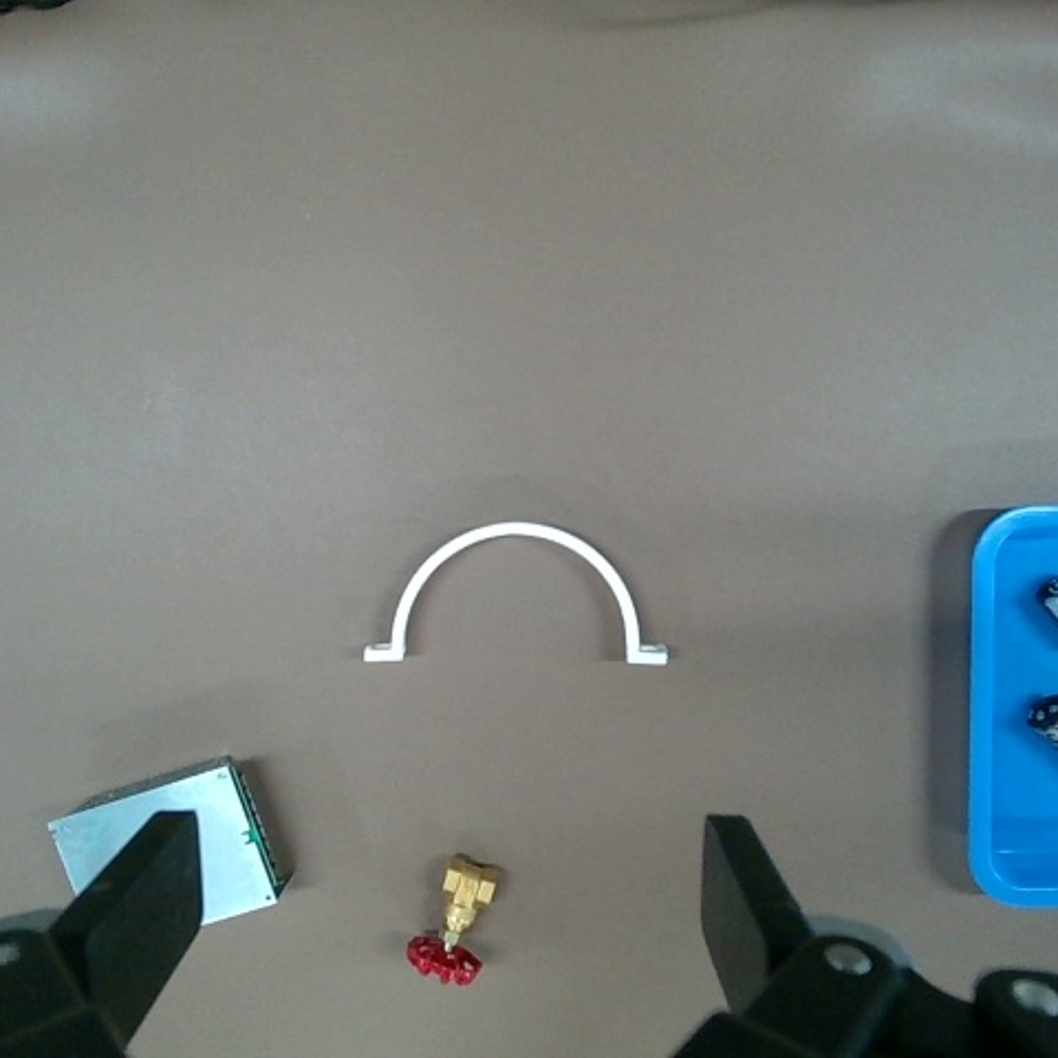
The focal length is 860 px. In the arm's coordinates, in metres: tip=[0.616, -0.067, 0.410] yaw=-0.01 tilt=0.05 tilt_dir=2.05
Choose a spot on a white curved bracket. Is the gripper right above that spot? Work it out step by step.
White curved bracket: at (382, 651)
Where the gripper would land: (507, 605)
Offset right in the image ≈ -0.082 m
Offset up in the image ≈ -0.026 m
Image right, in the arm's axes = (cos(yaw), sin(yaw)) = (cos(-0.01), sin(-0.01)) = (1.000, -0.010)
Image up, in the arm's axes = (-sin(yaw), cos(yaw)) = (0.010, 1.000)
Move = offset right × image right + offset up × image up = -0.082 × (1.000, -0.010) + (-0.026) × (0.010, 1.000) = (-0.082, -0.025) m
Target = tip + move = (0.616, -0.067) + (-0.082, -0.025) = (0.534, -0.092) m
Length of the move = √((-0.082)² + (-0.025)²) = 0.086 m
Lined up (within 0.02 m)? 0.086 ≥ 0.02, so no
